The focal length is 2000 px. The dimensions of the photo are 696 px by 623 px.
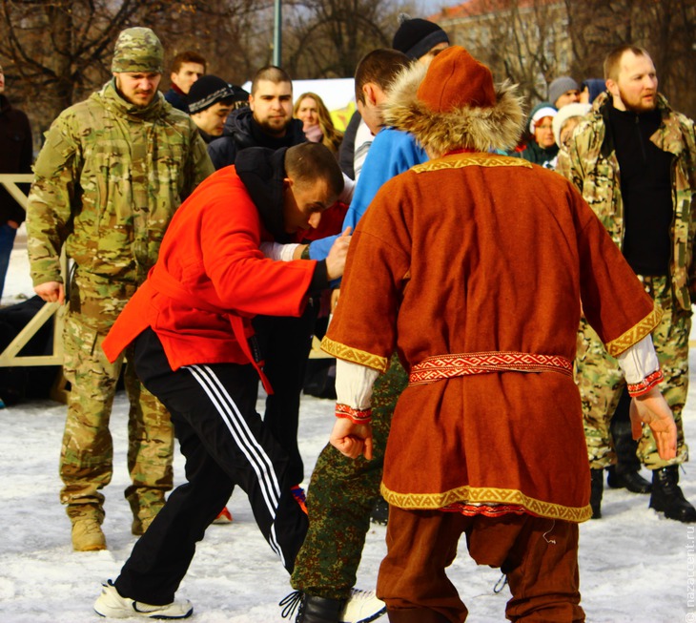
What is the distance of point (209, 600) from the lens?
24.2 feet

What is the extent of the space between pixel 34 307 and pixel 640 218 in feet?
19.5

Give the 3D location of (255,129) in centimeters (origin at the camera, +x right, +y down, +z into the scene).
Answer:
(-47, -94, 1030)

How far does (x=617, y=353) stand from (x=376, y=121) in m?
2.39

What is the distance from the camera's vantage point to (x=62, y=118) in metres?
8.60

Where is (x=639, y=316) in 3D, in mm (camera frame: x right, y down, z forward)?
(773, 13, 5320)

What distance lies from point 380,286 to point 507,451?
539 millimetres

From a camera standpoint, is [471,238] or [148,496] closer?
[471,238]

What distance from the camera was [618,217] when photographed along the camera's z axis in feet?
30.4

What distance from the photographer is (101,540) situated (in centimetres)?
842

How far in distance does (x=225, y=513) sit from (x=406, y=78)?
3883mm

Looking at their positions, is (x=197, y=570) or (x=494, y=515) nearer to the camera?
(x=494, y=515)

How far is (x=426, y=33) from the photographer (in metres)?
9.39

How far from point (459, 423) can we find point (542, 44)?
65.5 metres

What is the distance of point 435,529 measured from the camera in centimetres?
516

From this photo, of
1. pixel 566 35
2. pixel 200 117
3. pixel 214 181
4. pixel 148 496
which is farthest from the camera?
pixel 566 35

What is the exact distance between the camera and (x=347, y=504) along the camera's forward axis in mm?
6429

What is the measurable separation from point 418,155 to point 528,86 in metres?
62.5

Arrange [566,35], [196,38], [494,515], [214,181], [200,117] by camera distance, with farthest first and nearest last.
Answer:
[566,35], [196,38], [200,117], [214,181], [494,515]

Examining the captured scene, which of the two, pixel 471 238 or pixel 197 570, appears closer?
pixel 471 238

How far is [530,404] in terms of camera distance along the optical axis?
5045mm

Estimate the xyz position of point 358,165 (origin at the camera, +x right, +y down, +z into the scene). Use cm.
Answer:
(4, -64, 876)

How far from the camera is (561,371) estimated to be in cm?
517
